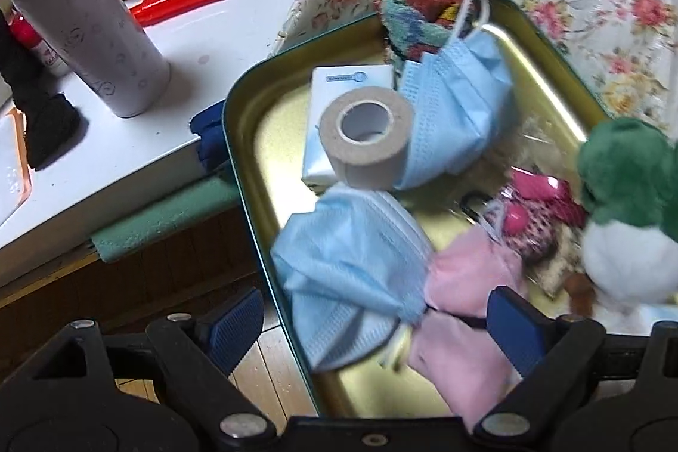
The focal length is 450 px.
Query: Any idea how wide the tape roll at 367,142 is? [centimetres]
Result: It measures about 4.4 centimetres.
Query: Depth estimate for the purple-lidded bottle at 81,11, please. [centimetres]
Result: Maybe 21.6 centimetres.
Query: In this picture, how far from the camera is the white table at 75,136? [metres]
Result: I'd say 0.312 metres.
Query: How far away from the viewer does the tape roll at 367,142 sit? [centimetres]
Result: Maybe 20.0 centimetres.
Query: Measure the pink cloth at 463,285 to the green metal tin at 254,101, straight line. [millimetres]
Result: Around 177 millimetres, point to point.
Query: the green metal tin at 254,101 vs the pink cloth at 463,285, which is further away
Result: Looks like the green metal tin.
